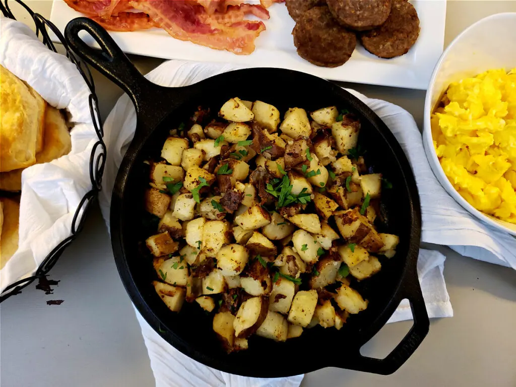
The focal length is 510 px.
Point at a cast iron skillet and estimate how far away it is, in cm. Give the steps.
Location: (191, 317)
Edge pixels: (67, 25), (400, 363)
Apparent size = sqrt((400 - 67)**2 + (363 - 25)**2) = 474 px
Actual size ~ 40.7 cm
Depth = focal length * actual size / apparent size = 510 * 40.7 / 474 = 43.8 cm
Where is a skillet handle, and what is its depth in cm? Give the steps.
Location: (122, 73)
Edge pixels: (70, 20), (165, 116)
Apparent size = sqrt((165 - 70)**2 + (116 - 20)**2) = 135 px
Actual size ~ 11.6 cm
Depth = focal length * actual size / apparent size = 510 * 11.6 / 135 = 43.8 cm
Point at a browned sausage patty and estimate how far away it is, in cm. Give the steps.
Location: (323, 39)
Edge pixels: (299, 19), (348, 59)
Apparent size = sqrt((348 - 299)**2 + (59 - 19)**2) = 63 px
Actual size ~ 6.3 cm
Depth = focal length * actual size / apparent size = 510 * 6.3 / 63 = 51.0 cm
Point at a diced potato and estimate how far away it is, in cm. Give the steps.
Location: (303, 307)
Edge pixels: (296, 324), (312, 289)
Apparent size = sqrt((312 - 296)**2 + (324 - 289)**2) = 38 px
Actual size ~ 3.1 cm
Depth = focal length * actual size / apparent size = 510 * 3.1 / 38 = 41.6 cm
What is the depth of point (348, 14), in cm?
49.2
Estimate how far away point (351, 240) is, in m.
0.427
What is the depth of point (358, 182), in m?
0.452
